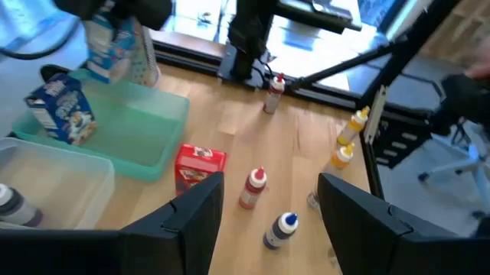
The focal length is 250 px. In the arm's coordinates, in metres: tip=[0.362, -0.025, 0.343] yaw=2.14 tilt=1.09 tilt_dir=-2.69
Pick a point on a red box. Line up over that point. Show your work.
Red box: pixel (197, 166)
Spot straight below the gripper: below the picture
Offset right in the picture ≈ -0.036 m
Offset up in the picture ≈ 0.159 m
Picture right, in the arm's axes = (cos(yaw), sin(yaw)) = (cos(2.14), sin(2.14)) = (-0.539, 0.842)
Picture up, in the arm's axes = (-sin(yaw), cos(yaw)) = (-0.842, -0.539)
Move = offset right * picture right + offset up * picture up = -0.036 * (-0.539, 0.842) + 0.159 * (-0.842, -0.539) = (-0.114, -0.116) m
Goal = tip + move = (0.362, -0.025) + (-0.114, -0.116) = (0.248, -0.141) m
Length of the move = sqrt((-0.114)^2 + (-0.116)^2) = 0.163 m
Lined up before moving (within 0.02 m)? 0.163 >= 0.02, so no
